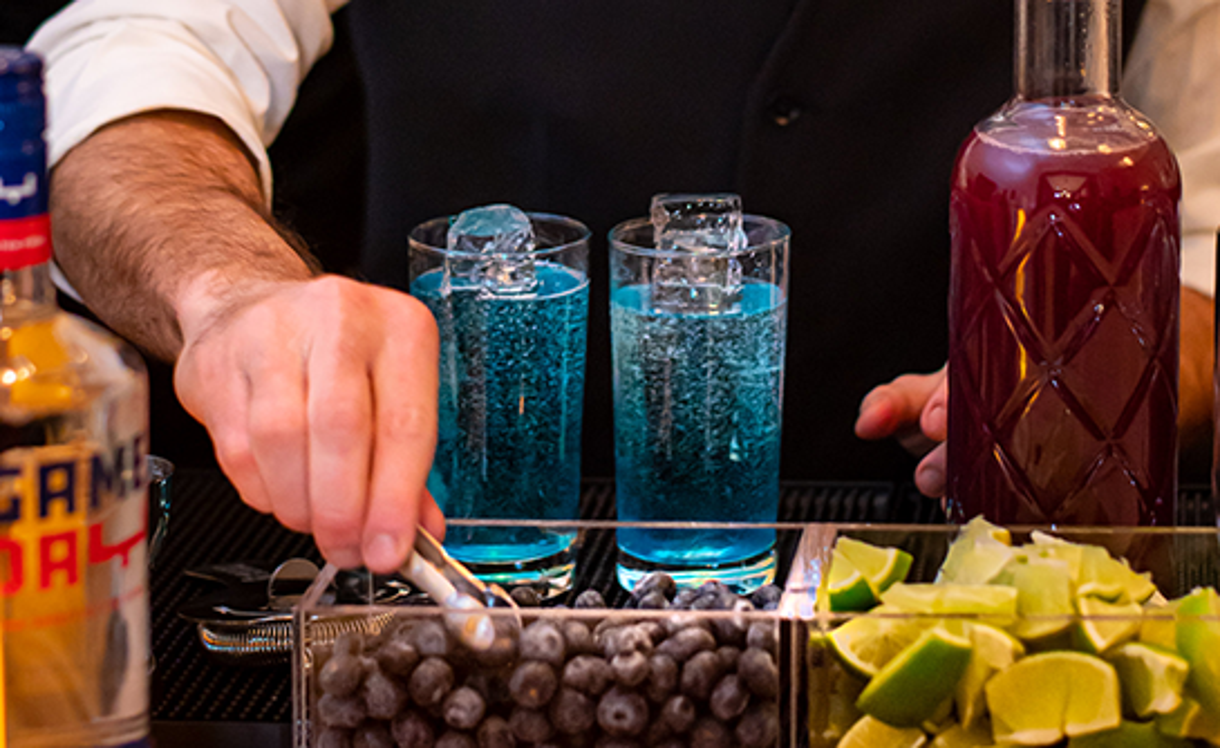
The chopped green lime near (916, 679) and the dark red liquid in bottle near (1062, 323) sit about 16.6 cm from each other.
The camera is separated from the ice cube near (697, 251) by 86.0 cm.
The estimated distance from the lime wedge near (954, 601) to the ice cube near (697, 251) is 21.0 cm.
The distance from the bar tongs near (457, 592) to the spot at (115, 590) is 13.2 cm.
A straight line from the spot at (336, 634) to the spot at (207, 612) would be 16.8 cm long.
